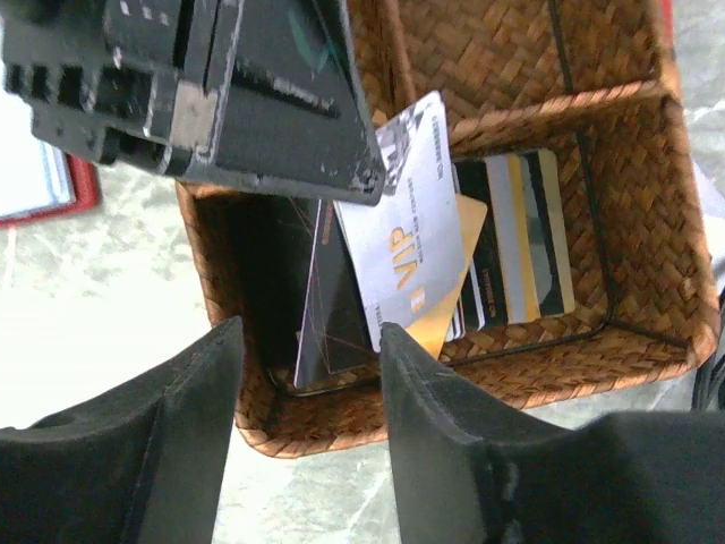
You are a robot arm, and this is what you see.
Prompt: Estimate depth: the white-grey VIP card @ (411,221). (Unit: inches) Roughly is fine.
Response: 7 inches.

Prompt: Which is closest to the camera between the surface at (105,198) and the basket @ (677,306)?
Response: The basket @ (677,306).

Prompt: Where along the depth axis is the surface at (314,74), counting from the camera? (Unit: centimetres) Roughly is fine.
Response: 12 centimetres.

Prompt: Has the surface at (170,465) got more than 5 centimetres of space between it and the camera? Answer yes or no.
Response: Yes.

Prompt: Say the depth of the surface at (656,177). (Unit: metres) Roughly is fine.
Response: 0.21 metres.

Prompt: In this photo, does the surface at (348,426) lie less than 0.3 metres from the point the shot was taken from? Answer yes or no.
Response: Yes.

